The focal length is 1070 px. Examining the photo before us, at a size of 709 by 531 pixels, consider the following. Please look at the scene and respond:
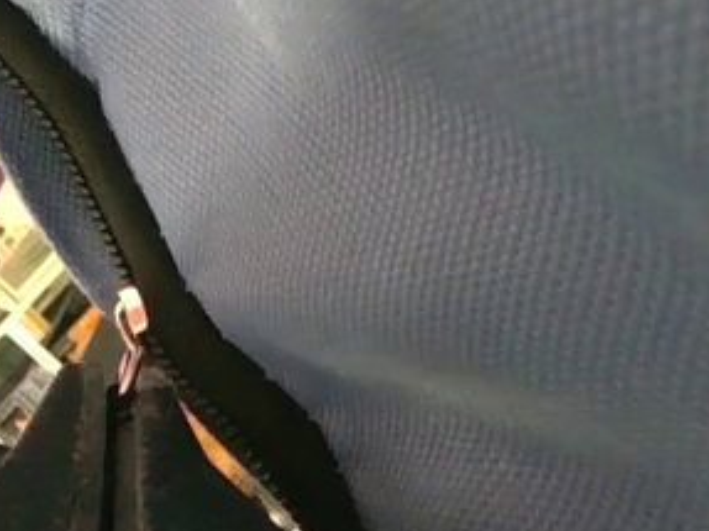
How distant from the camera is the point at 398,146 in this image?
9.4 cm

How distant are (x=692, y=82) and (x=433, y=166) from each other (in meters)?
0.03

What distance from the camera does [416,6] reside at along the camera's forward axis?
0.08 meters

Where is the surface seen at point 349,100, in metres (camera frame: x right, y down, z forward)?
(-0.001, -0.014, 0.095)

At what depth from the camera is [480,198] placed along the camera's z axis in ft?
0.30

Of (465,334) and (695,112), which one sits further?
(465,334)

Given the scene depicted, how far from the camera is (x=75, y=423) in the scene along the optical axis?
10.8 cm

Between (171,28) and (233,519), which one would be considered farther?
(171,28)

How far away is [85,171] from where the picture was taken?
0.421ft

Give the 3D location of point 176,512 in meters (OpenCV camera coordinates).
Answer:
(-0.015, 0.020, 0.087)

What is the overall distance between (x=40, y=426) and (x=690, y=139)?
0.07 metres

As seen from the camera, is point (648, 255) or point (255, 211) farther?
point (255, 211)

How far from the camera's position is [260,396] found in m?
0.13

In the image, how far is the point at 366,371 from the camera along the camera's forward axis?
11.4 centimetres

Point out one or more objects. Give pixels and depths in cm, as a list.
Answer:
- black zipper [38, 109]: 12.9 cm
- blue fabric [626, 8]: 6.9 cm

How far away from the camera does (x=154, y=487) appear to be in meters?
0.09
